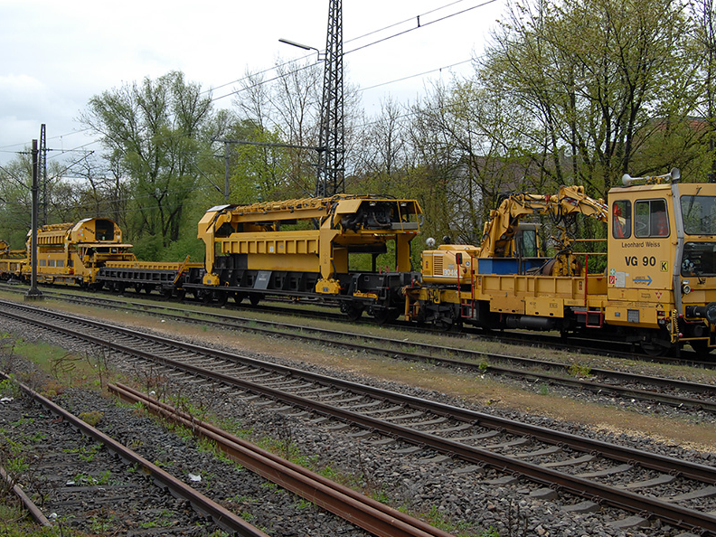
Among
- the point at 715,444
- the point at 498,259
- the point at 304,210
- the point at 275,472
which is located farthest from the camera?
the point at 304,210

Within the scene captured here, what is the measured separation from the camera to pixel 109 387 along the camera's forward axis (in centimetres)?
1004

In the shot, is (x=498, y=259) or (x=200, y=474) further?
(x=498, y=259)

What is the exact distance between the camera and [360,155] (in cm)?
3703

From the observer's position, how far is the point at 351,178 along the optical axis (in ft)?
121

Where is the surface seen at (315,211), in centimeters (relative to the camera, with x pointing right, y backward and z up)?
(-128, -2053, 175)

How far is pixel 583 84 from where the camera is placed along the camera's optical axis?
22.0m

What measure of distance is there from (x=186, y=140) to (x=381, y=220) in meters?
29.9

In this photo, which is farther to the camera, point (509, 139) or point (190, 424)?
point (509, 139)

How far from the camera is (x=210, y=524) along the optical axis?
17.5ft

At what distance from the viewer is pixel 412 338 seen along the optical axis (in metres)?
15.7

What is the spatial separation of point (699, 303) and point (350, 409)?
22.1 feet

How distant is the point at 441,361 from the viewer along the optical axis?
12.3 m

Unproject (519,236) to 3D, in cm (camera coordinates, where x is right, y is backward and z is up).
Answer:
(377, -1590, 75)

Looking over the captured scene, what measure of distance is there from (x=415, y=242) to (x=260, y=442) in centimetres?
2198

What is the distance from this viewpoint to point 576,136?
22.5 meters

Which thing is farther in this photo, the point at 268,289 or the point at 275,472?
the point at 268,289

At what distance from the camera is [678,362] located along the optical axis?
1220cm

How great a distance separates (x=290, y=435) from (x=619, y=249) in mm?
7847

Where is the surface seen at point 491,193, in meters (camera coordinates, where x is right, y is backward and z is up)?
(5.36, -27.35, 3.01)

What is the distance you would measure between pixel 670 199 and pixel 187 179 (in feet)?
129

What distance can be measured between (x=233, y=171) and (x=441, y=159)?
665 inches

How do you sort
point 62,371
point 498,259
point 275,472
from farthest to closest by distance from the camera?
point 498,259 → point 62,371 → point 275,472
